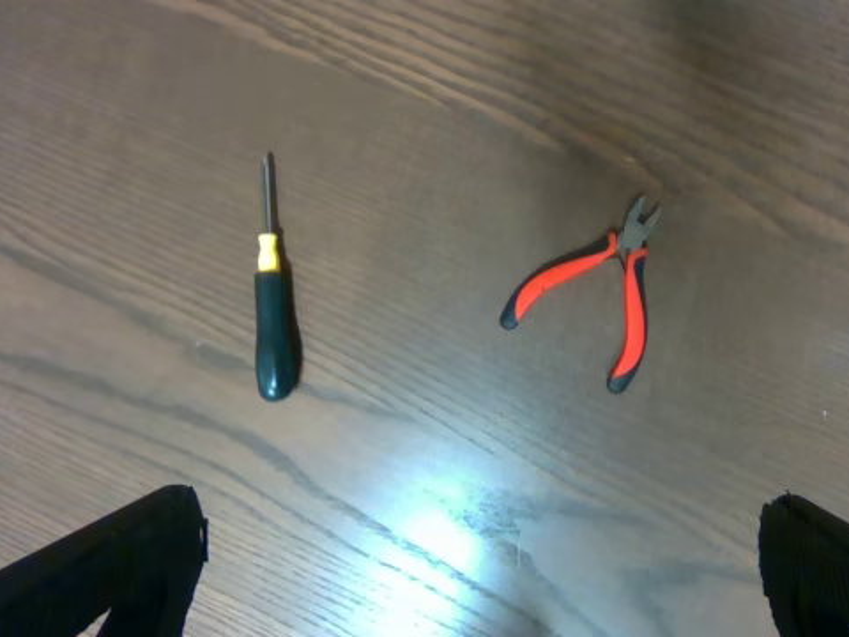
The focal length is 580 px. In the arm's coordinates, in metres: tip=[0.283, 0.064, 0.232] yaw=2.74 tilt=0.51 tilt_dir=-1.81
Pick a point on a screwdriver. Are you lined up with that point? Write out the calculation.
Screwdriver: pixel (276, 363)
Going straight down, the gripper lands at: (518, 398)
Gap right in the image: about -0.140 m
Gap up in the image: about 0.019 m
Image right, in the arm's axes = (cos(yaw), sin(yaw)) = (cos(2.74), sin(2.74)) = (-0.920, 0.391)
Image up, in the arm's axes = (-sin(yaw), cos(yaw)) = (-0.391, -0.920)
Move = gap right * image right + gap up * image up = -0.140 * (-0.920, 0.391) + 0.019 * (-0.391, -0.920) = (0.121, -0.072) m
Goal = tip + move = (0.283, 0.064) + (0.121, -0.072) = (0.404, -0.008) m
Length of the move = sqrt(0.121^2 + (-0.072)^2) = 0.141 m
Lined up (within 0.02 m)? 0.141 >= 0.02, so no
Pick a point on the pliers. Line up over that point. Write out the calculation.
Pliers: pixel (623, 245)
Going straight down, the gripper lands at: (518, 398)
Gap right in the image: about 0.059 m
Gap up in the image: about 0.088 m
Image right, in the arm's axes = (cos(yaw), sin(yaw)) = (cos(2.74), sin(2.74)) = (-0.920, 0.391)
Image up, in the arm's axes = (-sin(yaw), cos(yaw)) = (-0.391, -0.920)
Move = gap right * image right + gap up * image up = 0.059 * (-0.920, 0.391) + 0.088 * (-0.391, -0.920) = (-0.089, -0.058) m
Goal = tip + move = (0.283, 0.064) + (-0.089, -0.058) = (0.194, 0.006) m
Length of the move = sqrt((-0.089)^2 + (-0.058)^2) = 0.106 m
Lined up before the move (within 0.02 m)? 0.106 >= 0.02, so no
